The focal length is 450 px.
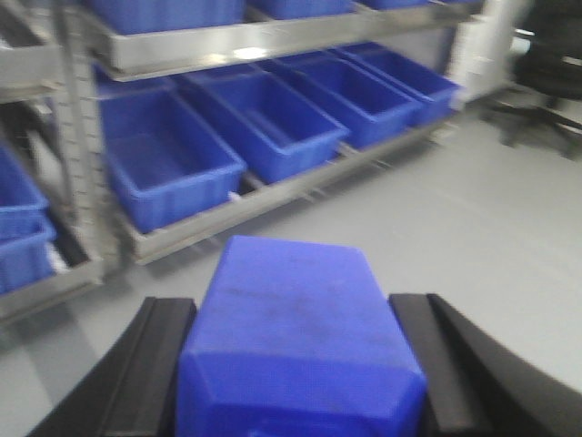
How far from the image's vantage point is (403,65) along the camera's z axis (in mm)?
2555

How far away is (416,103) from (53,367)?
5.868ft

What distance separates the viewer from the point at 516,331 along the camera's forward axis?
4.520 feet

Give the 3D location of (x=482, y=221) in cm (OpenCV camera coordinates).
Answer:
(80.0, 7.8, 187.3)

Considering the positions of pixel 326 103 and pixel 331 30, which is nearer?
pixel 331 30

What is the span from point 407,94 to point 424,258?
3.226 feet

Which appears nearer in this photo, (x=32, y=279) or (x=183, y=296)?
(x=32, y=279)

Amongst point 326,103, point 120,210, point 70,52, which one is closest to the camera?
point 70,52

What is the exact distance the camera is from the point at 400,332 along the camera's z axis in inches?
3.60

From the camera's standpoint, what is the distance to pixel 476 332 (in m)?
0.106

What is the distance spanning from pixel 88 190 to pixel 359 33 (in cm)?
103.7

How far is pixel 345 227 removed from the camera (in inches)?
69.39

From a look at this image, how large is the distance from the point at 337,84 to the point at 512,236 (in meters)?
1.183

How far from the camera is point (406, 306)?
0.107 meters

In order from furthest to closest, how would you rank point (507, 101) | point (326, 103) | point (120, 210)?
point (507, 101) → point (326, 103) → point (120, 210)

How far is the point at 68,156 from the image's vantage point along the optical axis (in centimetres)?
123.4

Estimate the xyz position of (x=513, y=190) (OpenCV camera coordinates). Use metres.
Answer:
(1.046, -0.056, 2.115)

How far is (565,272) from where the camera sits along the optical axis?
163.4 cm

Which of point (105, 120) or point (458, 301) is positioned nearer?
point (458, 301)

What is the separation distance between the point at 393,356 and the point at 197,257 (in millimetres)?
1505

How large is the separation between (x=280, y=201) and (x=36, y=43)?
1053mm

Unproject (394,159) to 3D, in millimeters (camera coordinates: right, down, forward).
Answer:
(532, -219, 2288)

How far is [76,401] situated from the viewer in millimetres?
76
